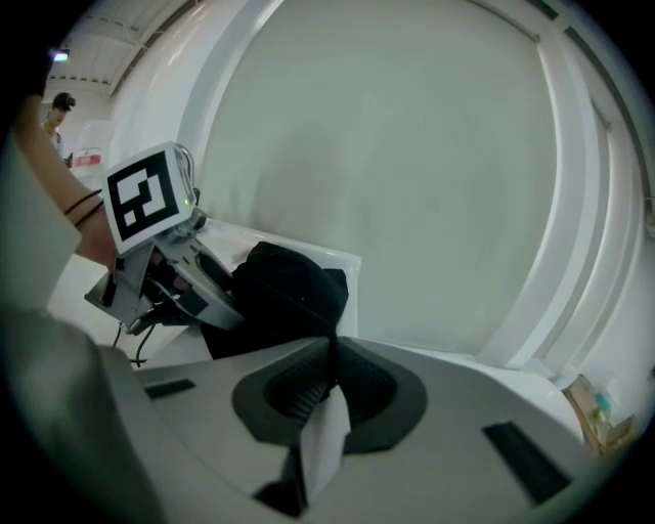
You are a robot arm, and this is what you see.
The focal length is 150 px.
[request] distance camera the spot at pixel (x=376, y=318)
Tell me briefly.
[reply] About 22.6 inches.
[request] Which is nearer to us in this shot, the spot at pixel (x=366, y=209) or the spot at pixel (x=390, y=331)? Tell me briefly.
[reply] Should be the spot at pixel (x=366, y=209).
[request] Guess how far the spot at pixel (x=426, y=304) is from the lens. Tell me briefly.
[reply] Maybe 20.9 inches.
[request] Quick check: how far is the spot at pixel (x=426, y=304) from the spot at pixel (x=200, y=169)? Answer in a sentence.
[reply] I'd say 43.4 inches.
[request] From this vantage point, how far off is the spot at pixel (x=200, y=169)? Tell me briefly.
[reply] Somewhere near 19.7 inches.
